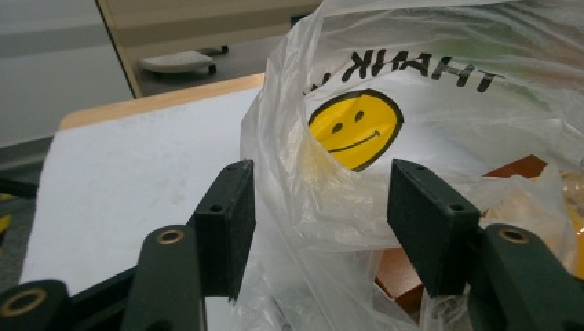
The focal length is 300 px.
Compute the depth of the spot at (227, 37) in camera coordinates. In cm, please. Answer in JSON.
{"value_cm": 140.7}
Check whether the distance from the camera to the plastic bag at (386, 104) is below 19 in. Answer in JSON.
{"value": true}
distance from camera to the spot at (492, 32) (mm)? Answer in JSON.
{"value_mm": 192}
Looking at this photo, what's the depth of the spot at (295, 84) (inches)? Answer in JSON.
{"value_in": 6.2}
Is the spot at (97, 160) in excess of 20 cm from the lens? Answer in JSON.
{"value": true}
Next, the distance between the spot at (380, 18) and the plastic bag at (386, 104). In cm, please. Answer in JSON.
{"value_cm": 8.9}
